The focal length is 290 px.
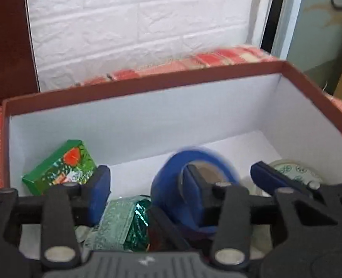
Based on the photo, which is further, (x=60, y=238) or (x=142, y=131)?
(x=142, y=131)

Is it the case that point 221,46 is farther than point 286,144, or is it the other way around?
point 221,46

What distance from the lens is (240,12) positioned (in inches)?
22.87

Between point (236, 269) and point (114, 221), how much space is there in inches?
6.71

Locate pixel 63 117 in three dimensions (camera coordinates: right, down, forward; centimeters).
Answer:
(-8.9, -1.7, 22.6)

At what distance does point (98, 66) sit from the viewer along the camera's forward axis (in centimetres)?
46.0

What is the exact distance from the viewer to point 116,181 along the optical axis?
28.9cm

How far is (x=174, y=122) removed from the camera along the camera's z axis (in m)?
0.291

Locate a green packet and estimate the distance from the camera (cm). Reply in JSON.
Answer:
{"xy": [60, 167], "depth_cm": 22.3}

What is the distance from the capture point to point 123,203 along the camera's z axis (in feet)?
0.746

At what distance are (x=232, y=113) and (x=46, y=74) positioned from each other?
11.15 inches

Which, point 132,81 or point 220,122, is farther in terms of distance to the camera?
point 220,122

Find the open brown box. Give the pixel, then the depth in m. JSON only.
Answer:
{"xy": [327, 108], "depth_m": 0.259}

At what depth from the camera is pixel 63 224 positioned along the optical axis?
7.4 cm

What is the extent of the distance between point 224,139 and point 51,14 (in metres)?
0.293

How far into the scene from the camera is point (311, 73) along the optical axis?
0.966 metres

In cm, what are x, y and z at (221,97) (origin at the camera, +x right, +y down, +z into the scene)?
(5.2, -4.3, 29.3)

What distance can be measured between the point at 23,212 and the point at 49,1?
1.161 feet

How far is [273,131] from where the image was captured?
0.337 m
